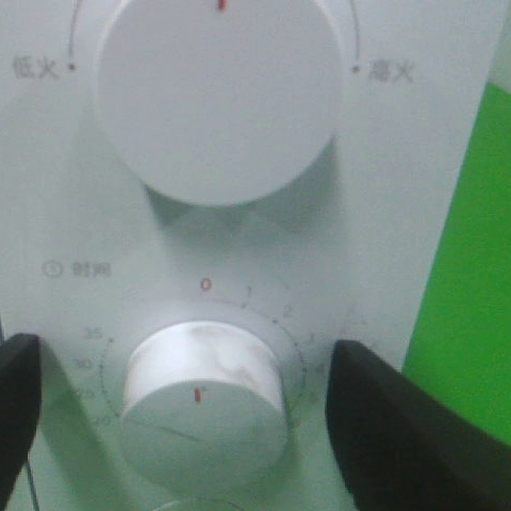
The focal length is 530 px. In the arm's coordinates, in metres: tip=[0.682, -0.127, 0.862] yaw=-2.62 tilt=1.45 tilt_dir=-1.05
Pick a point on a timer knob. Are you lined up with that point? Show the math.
Timer knob: at (207, 400)
Where the gripper would land, going straight down: (190, 374)
Error right in the image ≈ 0.003 m
Error up in the image ≈ -0.012 m
Image right, in the arm's axes = (cos(yaw), sin(yaw)) = (cos(-2.62), sin(-2.62)) = (-0.867, -0.498)
Image up, in the arm's axes = (-sin(yaw), cos(yaw)) = (0.498, -0.867)
Move = error right × image right + error up × image up = 0.003 × (-0.867, -0.498) + (-0.012) × (0.498, -0.867) = (-0.009, 0.009) m
Target = tip + move = (0.682, -0.127) + (-0.009, 0.009) = (0.673, -0.118) m
Length of the move = √((-0.009)² + 0.009²) = 0.013 m
Lined up (within 0.02 m)? 0.013 < 0.02, so yes
